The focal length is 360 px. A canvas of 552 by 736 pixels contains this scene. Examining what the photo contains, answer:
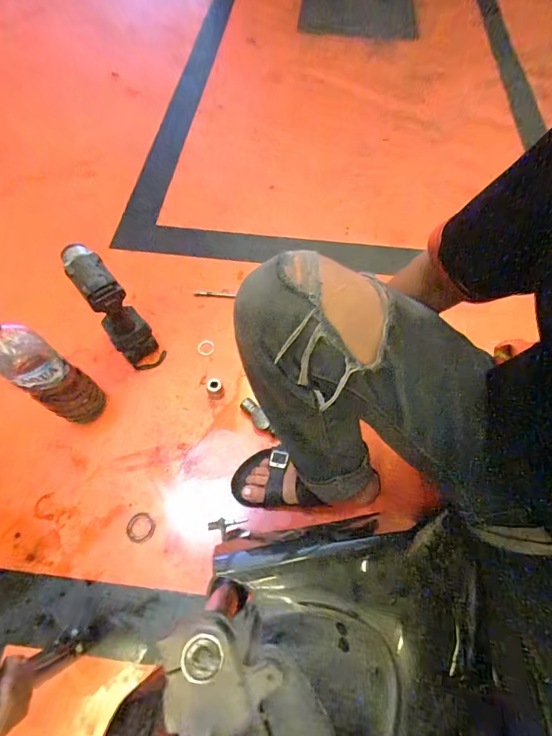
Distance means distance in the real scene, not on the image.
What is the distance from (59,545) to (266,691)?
599 millimetres

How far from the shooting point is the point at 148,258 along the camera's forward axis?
39.54 inches

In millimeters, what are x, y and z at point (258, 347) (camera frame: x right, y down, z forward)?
(-17, -20, 346)

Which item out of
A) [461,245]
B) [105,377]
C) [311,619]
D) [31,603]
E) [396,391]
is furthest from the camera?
[105,377]

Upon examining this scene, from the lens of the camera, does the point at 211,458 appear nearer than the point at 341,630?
No

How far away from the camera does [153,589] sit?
24.56 inches

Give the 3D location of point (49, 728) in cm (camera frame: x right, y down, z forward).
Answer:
(-34.8, 55.5, 55.4)

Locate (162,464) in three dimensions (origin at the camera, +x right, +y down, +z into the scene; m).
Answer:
(-0.226, 0.191, 0.717)

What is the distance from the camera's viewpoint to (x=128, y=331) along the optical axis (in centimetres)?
76.4

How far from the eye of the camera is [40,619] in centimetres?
61.5

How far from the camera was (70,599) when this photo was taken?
2.061 feet

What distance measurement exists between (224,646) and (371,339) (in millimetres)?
708

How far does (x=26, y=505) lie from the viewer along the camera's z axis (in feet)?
2.240

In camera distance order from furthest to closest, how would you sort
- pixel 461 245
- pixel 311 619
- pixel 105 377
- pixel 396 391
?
pixel 105 377 > pixel 396 391 > pixel 461 245 > pixel 311 619

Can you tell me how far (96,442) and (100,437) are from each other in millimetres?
13

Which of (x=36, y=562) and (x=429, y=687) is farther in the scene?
(x=36, y=562)

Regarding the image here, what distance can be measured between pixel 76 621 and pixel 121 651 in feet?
0.309

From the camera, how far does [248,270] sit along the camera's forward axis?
962mm

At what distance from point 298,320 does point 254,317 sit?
41 millimetres

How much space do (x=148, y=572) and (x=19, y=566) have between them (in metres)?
0.231

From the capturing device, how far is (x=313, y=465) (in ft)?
1.794

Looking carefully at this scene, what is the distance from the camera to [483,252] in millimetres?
327
